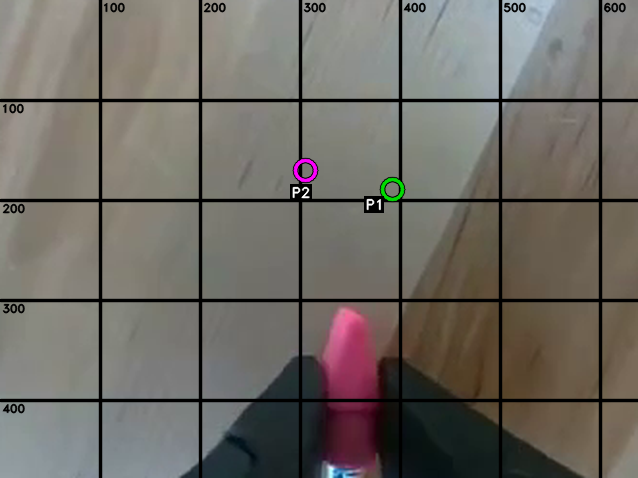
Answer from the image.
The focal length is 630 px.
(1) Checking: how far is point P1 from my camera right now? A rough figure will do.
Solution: About 9 cm
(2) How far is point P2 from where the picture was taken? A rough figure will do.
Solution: About 9 cm
